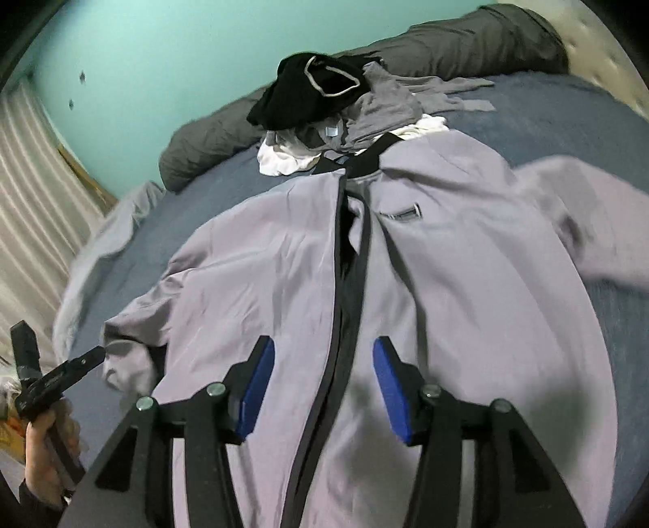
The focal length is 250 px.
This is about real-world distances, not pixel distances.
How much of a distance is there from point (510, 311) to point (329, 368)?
144mm

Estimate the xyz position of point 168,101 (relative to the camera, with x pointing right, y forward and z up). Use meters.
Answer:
(-0.825, 0.891, 0.944)

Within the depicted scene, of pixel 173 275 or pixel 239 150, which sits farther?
pixel 239 150

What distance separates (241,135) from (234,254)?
697 mm

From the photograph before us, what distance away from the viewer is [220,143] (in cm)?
79.8

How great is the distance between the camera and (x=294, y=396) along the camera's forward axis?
187mm

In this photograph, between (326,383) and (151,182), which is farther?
(151,182)

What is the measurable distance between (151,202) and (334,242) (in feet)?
4.491

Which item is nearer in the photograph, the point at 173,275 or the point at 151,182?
the point at 173,275

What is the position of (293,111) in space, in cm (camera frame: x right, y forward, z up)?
(-5.6, 41.3, 32.9)

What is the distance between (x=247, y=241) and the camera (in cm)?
30.9

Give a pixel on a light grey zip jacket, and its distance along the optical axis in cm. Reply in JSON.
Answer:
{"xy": [467, 284], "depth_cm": 16.9}

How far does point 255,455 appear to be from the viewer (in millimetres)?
160

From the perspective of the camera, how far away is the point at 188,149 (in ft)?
2.690

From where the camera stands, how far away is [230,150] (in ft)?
2.675

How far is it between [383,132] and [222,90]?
0.994 metres

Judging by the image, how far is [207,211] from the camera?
0.602 meters

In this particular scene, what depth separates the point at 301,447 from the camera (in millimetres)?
150
